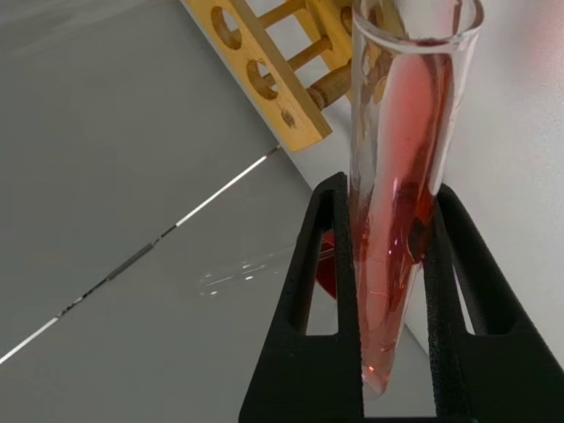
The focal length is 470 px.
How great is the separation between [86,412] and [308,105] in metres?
0.321

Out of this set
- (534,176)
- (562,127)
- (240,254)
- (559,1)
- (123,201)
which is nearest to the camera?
(559,1)

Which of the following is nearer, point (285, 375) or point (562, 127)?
point (285, 375)

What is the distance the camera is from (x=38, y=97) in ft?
1.299

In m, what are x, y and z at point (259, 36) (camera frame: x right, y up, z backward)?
(-0.010, 0.083, -0.225)

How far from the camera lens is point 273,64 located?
226 millimetres

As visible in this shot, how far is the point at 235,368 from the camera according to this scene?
1.474 feet

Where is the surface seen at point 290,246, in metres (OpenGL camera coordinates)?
(0.010, -0.035, -0.478)

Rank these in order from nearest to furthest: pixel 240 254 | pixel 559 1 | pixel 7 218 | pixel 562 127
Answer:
pixel 559 1 → pixel 562 127 → pixel 7 218 → pixel 240 254

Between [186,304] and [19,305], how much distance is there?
125mm

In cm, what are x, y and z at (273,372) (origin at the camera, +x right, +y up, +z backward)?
(-0.1, -2.6, -7.7)

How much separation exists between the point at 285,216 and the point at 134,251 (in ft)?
0.473

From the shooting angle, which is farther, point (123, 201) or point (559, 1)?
point (123, 201)

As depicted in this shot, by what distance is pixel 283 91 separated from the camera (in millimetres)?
233

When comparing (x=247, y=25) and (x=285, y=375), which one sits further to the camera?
(x=247, y=25)

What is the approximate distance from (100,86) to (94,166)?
0.068 metres

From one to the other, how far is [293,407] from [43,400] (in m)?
0.389

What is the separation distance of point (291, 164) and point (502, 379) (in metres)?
0.420

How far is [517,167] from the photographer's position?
0.262 metres

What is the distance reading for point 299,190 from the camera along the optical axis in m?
0.484

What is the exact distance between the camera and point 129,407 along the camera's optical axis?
1.358 ft

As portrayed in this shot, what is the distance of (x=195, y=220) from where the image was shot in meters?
0.442

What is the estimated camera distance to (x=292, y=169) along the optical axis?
48.2cm
